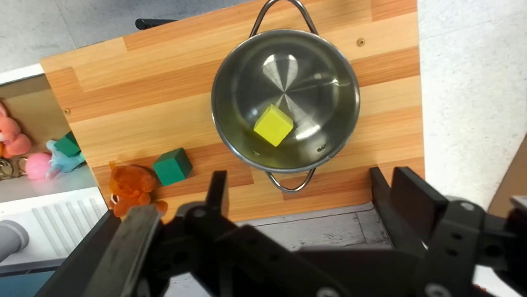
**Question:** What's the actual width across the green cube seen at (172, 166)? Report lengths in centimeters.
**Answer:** 3.8 cm

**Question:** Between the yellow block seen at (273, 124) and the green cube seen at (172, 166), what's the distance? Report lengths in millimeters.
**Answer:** 122 mm

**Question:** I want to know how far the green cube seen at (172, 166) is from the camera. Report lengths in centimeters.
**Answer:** 32.9 cm

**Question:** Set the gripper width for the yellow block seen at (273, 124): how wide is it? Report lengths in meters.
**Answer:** 0.032 m

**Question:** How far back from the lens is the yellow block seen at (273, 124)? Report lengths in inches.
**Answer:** 11.6 in

